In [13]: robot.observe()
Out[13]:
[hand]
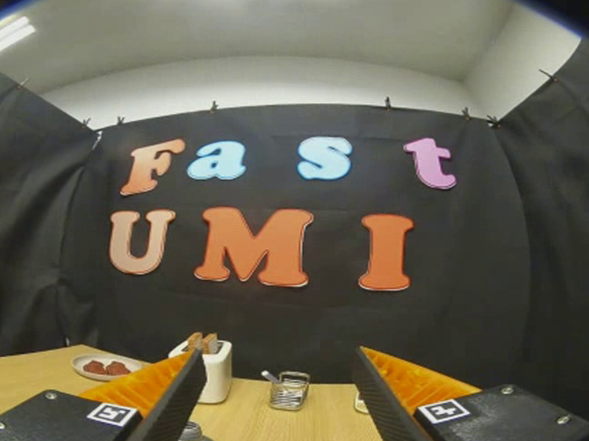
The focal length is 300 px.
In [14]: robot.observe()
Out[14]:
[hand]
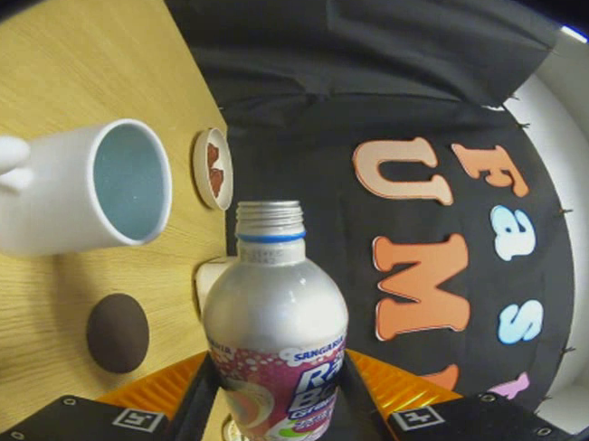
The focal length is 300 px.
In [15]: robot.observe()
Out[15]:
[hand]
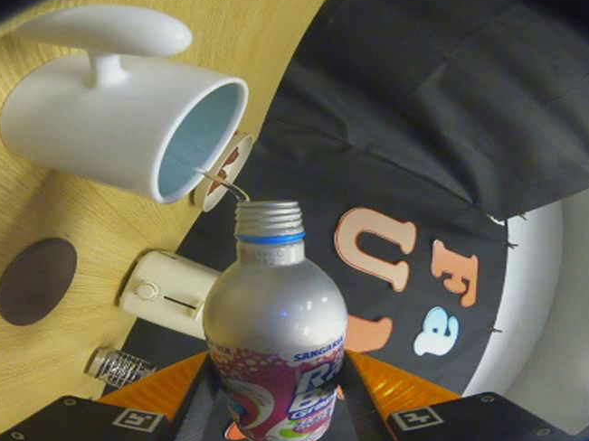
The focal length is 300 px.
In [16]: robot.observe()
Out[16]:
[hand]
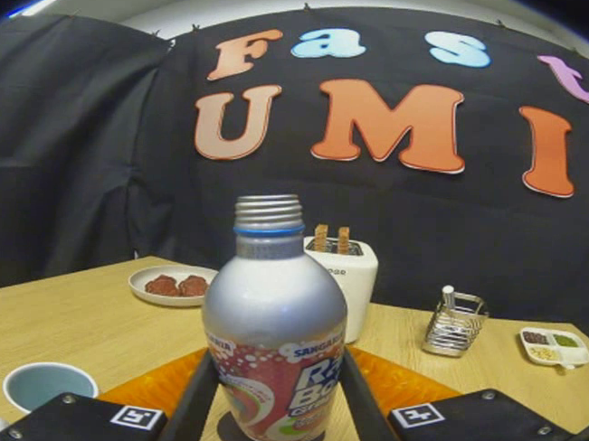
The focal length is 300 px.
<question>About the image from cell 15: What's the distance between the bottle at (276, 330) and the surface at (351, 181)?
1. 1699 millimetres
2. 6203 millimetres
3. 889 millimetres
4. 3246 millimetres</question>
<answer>3</answer>
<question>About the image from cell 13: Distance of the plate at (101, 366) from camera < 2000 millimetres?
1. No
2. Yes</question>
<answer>2</answer>
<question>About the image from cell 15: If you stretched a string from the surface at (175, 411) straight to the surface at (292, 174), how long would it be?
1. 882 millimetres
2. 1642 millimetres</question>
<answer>1</answer>
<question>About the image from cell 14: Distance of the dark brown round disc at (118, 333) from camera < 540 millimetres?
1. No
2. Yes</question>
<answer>2</answer>
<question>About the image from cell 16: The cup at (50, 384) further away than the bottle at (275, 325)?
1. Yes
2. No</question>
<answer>1</answer>
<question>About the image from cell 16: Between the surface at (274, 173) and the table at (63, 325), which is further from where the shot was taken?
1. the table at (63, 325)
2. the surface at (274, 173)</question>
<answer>2</answer>
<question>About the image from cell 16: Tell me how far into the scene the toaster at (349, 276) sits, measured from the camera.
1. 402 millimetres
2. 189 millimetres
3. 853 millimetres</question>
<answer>1</answer>
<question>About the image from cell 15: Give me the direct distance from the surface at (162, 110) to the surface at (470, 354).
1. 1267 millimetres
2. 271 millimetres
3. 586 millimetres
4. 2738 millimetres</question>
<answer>1</answer>
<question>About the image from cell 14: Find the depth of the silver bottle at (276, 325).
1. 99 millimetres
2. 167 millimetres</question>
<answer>1</answer>
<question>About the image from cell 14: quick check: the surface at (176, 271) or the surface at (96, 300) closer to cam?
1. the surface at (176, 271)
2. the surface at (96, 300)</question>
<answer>2</answer>
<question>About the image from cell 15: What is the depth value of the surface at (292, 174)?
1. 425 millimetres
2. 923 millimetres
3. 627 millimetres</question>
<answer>2</answer>
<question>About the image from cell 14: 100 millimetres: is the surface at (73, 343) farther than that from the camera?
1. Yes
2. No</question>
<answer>1</answer>
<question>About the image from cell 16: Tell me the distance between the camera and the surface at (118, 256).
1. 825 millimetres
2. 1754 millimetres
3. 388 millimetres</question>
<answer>1</answer>
